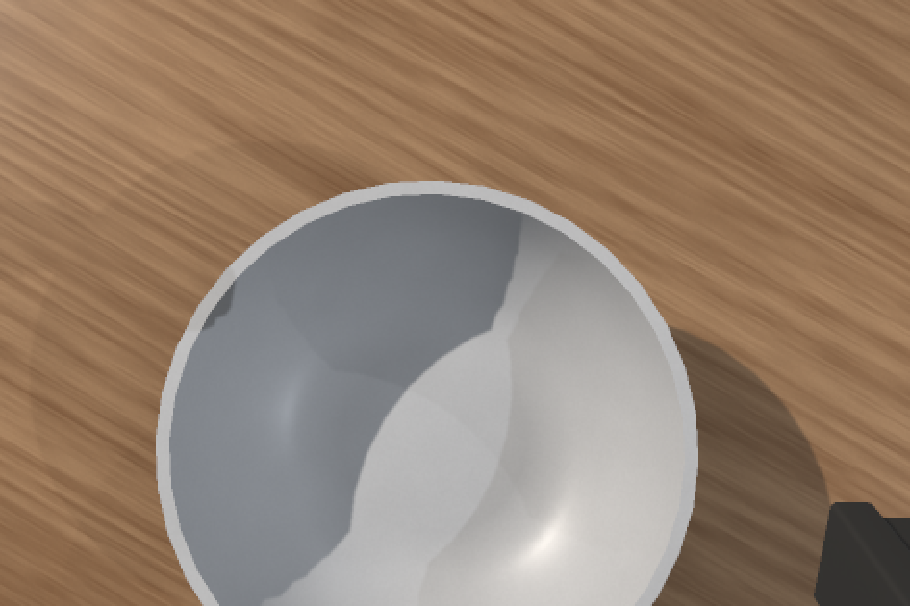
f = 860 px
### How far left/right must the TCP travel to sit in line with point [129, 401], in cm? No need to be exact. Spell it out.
left: eight centimetres

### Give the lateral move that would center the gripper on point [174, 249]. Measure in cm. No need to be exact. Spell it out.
left: seven centimetres

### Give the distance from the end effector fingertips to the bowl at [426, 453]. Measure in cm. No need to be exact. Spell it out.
eleven centimetres

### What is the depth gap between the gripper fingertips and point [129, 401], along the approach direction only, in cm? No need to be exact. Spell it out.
eleven centimetres

